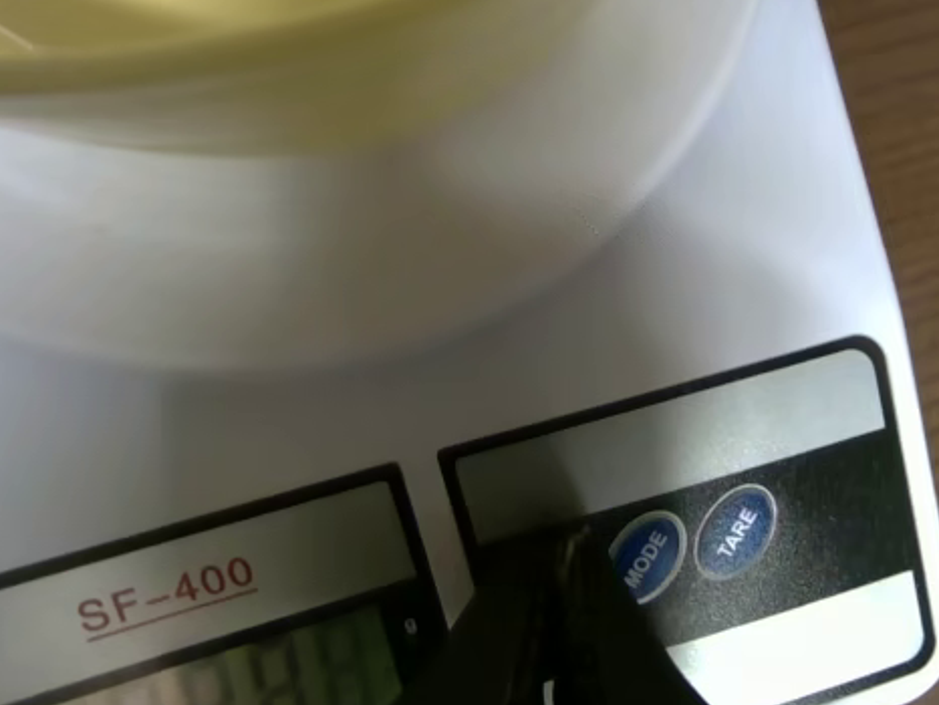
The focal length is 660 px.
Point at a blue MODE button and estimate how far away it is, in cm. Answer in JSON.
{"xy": [649, 546], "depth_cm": 9.6}
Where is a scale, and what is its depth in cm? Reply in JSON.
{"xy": [200, 544], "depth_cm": 8.7}
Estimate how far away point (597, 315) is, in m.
0.094
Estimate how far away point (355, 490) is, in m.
0.090
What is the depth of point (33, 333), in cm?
8.4
